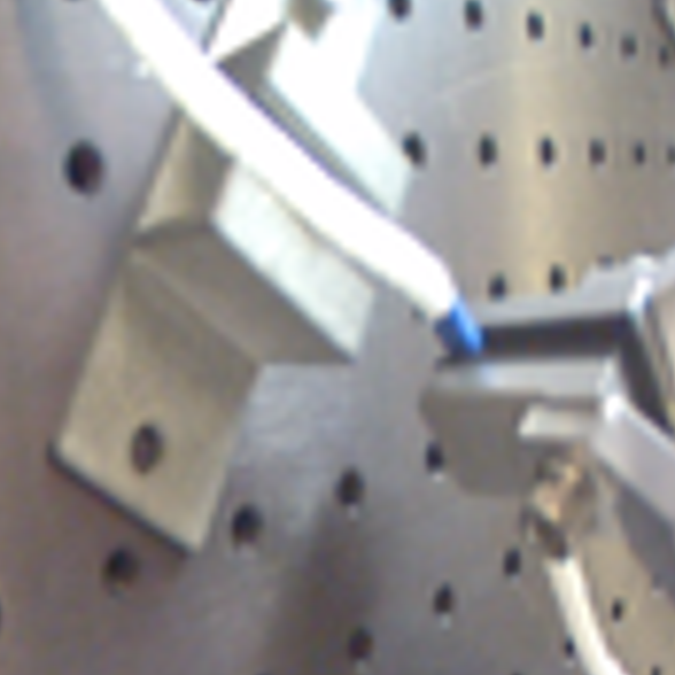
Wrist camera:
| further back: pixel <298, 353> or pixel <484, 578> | Pixel <484, 578> |
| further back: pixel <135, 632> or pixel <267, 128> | Pixel <135, 632> |
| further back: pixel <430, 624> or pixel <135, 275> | Pixel <430, 624> |
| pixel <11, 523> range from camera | 115 millimetres |
